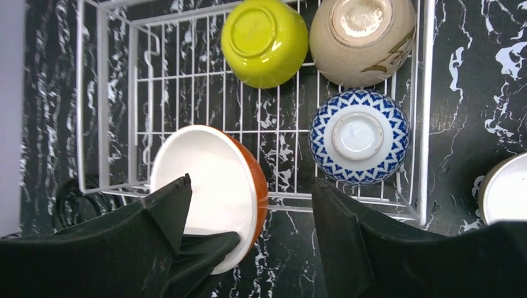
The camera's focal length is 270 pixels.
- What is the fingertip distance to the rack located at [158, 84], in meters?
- 0.392 m
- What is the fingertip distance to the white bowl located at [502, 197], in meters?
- 0.324 m
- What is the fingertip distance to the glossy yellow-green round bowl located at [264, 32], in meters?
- 0.219 m
